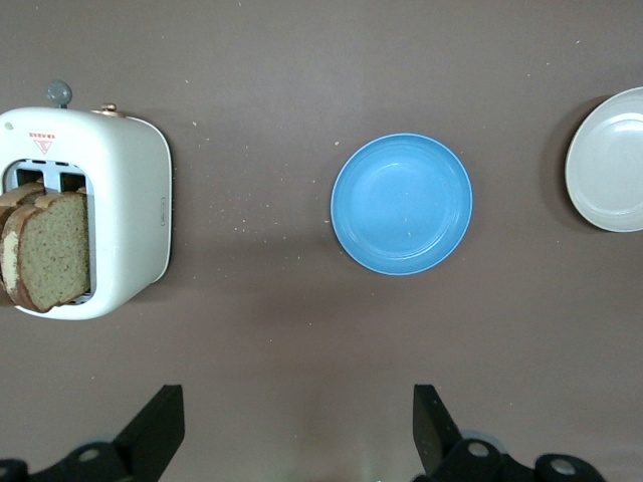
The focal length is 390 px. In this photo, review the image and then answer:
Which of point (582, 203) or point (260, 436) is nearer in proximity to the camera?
point (582, 203)

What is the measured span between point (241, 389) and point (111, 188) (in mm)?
382

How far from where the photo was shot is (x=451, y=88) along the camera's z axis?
531 mm

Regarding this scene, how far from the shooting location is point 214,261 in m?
0.577

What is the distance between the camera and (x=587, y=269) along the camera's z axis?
23.45 inches

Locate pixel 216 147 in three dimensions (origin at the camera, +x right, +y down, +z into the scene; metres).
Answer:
(-0.150, -0.136, 0.539)

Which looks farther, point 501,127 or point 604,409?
point 604,409

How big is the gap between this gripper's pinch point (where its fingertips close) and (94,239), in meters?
0.337

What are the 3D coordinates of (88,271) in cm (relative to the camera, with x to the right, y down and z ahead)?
(-25.6, 2.9, 41.9)

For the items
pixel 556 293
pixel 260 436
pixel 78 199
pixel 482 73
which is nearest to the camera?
pixel 78 199

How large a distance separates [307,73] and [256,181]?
161mm

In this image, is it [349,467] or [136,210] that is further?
[349,467]

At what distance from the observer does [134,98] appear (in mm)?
521

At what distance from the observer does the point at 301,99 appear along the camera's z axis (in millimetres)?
528

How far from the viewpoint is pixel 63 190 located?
15.64 inches

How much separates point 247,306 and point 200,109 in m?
0.291

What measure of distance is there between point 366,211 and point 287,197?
0.114 m

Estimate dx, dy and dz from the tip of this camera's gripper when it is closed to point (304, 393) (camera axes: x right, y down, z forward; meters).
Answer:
(-0.022, 0.179, 0.468)

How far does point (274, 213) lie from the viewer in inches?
22.17

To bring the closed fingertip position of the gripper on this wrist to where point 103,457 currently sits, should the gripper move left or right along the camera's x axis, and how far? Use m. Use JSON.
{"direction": "left", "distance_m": 0.048}

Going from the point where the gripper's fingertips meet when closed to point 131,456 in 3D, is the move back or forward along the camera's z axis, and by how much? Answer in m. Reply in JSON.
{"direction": "back", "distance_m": 0.052}

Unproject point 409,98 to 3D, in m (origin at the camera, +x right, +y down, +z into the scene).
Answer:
(0.116, -0.201, 0.533)

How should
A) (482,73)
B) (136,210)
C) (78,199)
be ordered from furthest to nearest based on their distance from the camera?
(482,73) → (136,210) → (78,199)

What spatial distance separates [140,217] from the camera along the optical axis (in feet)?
1.469

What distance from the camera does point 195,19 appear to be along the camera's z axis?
0.501 metres

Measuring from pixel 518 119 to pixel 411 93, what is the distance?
0.517 feet

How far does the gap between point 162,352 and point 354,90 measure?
0.487 metres
